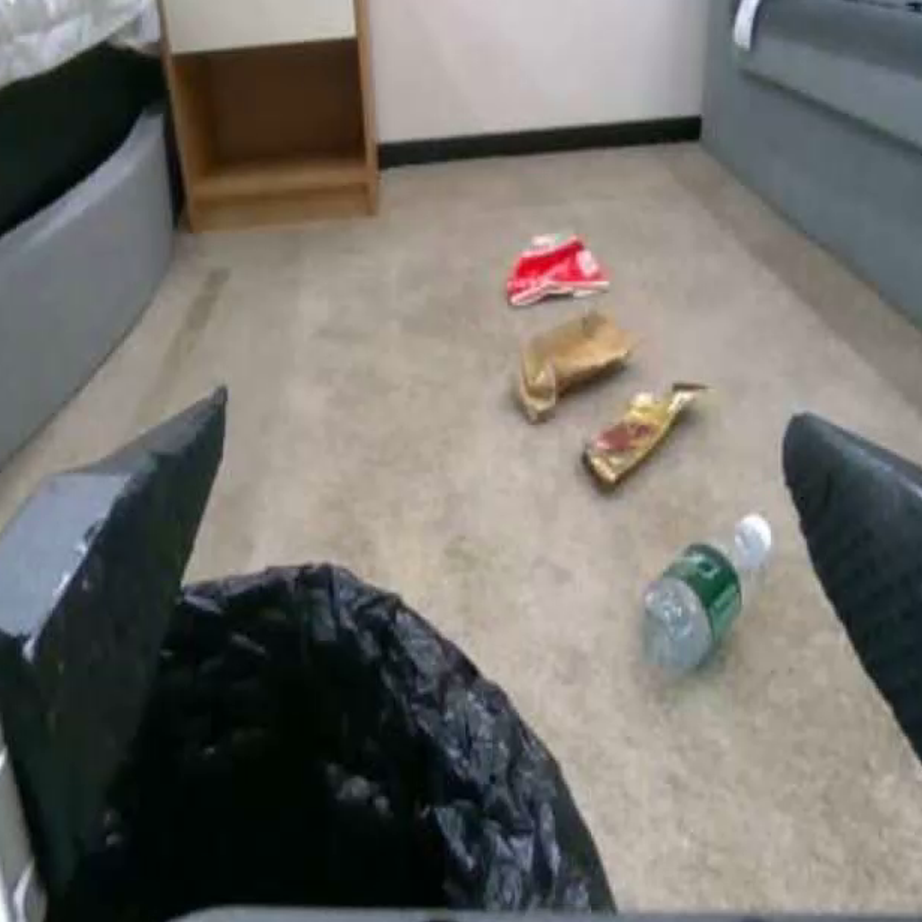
### How far does the brown paper wrapper at [584, 349] extend at its longest?
0.162 metres.

### When you look at this picture and think about how far things are from the camera, which would you say is nearer, the black bin bag at [325, 761] or the brown paper wrapper at [584, 349]?
The black bin bag.

